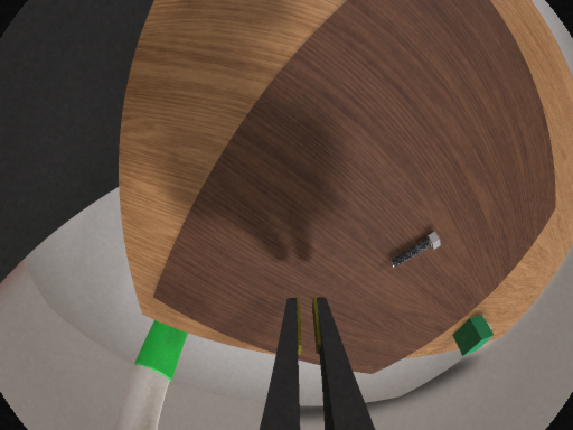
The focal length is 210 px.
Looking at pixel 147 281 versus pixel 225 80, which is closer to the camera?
pixel 225 80

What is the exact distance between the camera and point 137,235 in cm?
14.6

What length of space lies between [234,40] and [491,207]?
237 mm

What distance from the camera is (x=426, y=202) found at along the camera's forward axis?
12.5 centimetres

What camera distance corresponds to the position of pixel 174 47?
0.274ft

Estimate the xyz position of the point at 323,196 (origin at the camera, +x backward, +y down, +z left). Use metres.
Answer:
(-0.126, -0.011, -0.023)

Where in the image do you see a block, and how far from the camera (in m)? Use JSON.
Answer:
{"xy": [472, 335], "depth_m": 0.195}

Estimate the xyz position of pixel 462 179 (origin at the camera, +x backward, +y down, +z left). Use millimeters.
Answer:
(-116, -26, -132)

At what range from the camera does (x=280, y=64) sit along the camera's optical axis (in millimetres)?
92

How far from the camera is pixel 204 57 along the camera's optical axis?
8.9 cm

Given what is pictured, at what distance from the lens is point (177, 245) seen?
0.15 m

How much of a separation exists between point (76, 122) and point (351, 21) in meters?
0.46

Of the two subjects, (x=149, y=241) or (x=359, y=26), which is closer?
(x=359, y=26)

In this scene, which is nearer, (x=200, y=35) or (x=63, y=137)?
(x=200, y=35)

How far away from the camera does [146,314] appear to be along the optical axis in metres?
0.20

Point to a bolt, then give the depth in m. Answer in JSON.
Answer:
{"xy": [417, 248], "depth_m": 0.134}

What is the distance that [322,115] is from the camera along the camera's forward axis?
10.4cm

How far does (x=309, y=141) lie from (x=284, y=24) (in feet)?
0.23

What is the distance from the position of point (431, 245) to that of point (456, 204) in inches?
1.53
